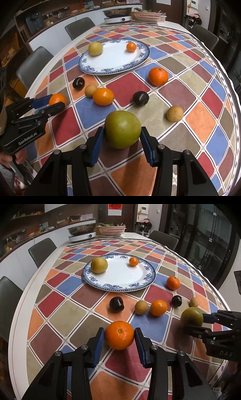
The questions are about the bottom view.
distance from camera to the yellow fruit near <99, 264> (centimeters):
22
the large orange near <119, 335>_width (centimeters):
4
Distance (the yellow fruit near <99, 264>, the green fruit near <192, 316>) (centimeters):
24
